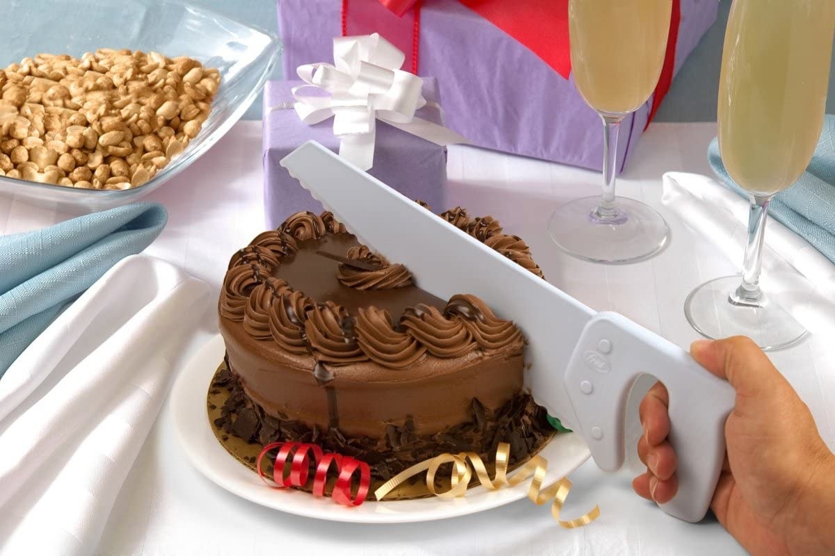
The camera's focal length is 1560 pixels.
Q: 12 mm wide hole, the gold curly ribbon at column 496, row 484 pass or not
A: No.
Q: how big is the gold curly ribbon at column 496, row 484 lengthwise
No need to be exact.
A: 131 mm.
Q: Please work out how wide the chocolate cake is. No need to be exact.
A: 214 mm.
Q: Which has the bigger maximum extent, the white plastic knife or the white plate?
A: The white plastic knife.
